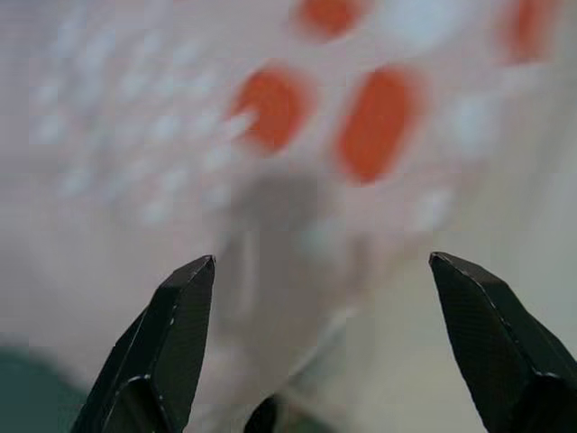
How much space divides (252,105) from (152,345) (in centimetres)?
14.4

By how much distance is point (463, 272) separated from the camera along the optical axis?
9.3 cm

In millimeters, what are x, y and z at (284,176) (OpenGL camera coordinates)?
(-2, 19, -198)

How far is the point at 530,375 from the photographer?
6.7 cm

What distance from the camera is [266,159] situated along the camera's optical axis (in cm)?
19.4

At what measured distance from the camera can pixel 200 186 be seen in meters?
0.188

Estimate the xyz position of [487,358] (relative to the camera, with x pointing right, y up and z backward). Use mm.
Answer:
(45, -33, -81)

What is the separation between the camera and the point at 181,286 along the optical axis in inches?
3.39

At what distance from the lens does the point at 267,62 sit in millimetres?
189

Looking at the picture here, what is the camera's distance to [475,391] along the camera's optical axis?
0.087m

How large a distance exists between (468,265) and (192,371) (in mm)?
76

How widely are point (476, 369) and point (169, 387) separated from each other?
70 millimetres

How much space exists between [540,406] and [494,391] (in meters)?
0.011

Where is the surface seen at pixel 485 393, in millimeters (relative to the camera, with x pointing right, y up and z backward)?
(45, -41, -82)

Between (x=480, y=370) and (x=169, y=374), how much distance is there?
70 mm

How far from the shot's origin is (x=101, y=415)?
0.205 ft

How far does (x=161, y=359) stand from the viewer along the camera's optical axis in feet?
0.235

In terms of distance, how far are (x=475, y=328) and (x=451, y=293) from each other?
15mm
